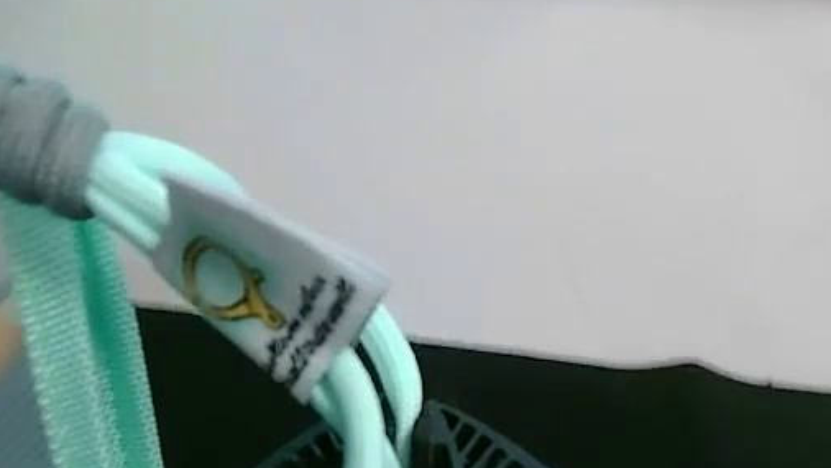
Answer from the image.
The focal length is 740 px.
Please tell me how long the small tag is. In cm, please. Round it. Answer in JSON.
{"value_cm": 3}

